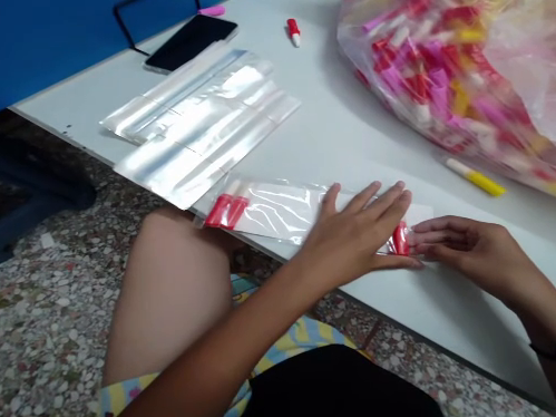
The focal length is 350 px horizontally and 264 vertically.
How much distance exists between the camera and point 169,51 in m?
0.493

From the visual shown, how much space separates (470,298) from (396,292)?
2.82 inches

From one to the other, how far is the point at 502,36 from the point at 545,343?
0.347 m

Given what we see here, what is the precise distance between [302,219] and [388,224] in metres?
0.091

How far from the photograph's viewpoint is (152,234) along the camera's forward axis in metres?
0.412

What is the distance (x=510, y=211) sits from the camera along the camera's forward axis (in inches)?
15.60

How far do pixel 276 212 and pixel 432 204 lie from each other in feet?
0.583

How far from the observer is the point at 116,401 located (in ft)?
1.146

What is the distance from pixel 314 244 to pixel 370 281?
0.257 ft

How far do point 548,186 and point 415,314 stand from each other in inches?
8.89

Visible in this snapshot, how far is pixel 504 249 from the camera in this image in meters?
0.306

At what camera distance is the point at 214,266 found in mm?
416

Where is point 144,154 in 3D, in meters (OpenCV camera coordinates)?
(-0.146, -0.078, 0.377)

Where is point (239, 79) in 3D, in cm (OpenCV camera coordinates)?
(-5.2, -22.1, 42.2)

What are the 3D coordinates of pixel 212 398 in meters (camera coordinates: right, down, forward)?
(-0.047, 0.177, 0.293)

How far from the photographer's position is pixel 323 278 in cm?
32.2

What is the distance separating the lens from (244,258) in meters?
0.486

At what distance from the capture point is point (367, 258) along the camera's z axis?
0.340 meters
